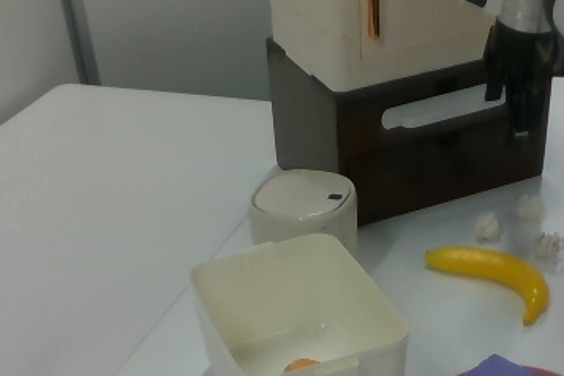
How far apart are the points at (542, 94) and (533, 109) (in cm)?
2.3
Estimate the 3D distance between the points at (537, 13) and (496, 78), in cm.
18.4
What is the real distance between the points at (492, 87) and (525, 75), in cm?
11.8
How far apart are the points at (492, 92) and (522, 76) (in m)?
0.122
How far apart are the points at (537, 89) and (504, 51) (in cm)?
6.1
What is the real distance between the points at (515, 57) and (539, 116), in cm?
7.9
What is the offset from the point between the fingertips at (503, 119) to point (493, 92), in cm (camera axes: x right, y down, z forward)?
-1.0, -4.0, 1.6
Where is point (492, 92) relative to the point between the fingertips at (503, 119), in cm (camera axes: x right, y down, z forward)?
-1.2, -4.0, 1.5
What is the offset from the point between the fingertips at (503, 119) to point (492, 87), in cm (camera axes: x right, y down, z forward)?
-1.3, -4.4, 0.9
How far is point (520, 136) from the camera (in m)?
1.243
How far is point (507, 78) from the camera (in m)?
1.206
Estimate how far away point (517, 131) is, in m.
1.235
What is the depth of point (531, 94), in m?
1.172
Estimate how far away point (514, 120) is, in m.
1.225
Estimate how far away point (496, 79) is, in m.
1.291
